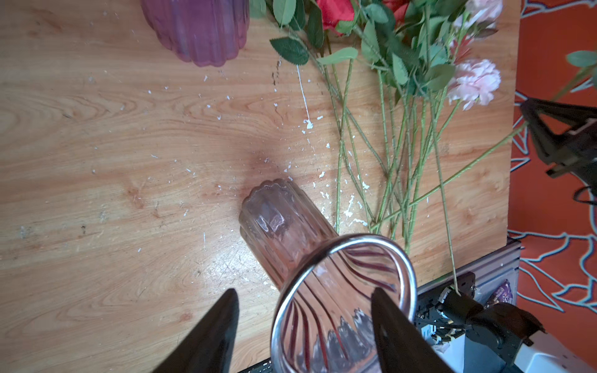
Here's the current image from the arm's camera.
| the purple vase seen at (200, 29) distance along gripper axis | 168mm |
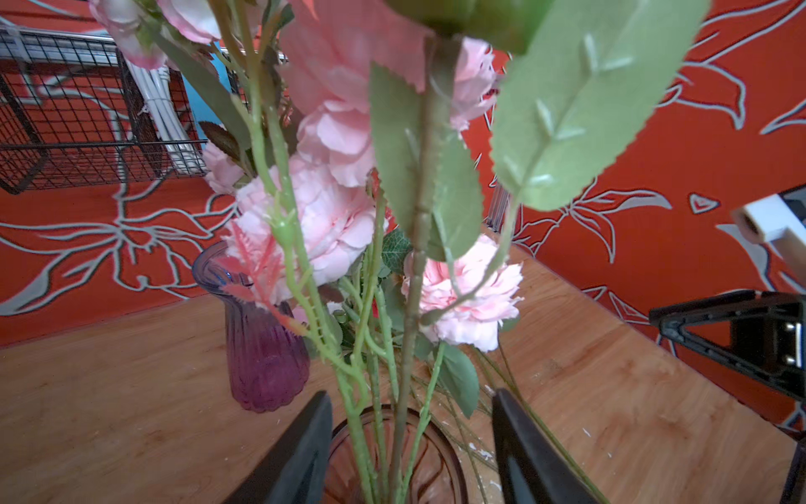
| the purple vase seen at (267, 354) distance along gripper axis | 199mm |
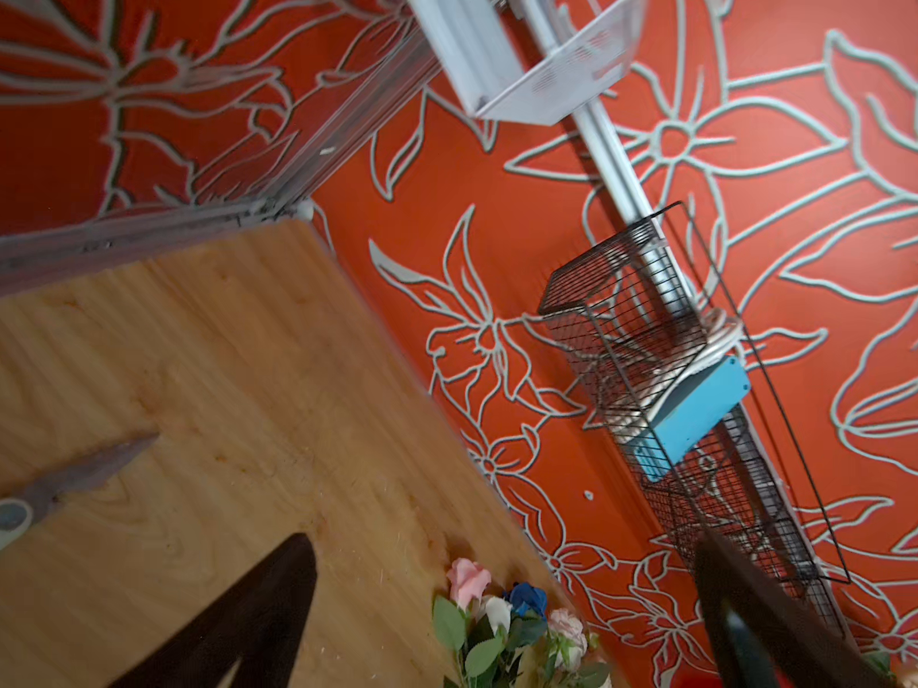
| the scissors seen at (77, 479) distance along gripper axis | 137mm |
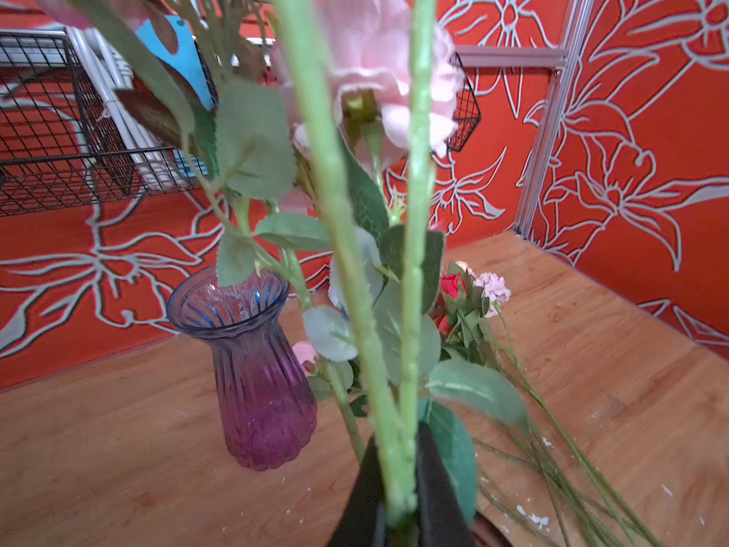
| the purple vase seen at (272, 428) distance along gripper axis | 163mm |
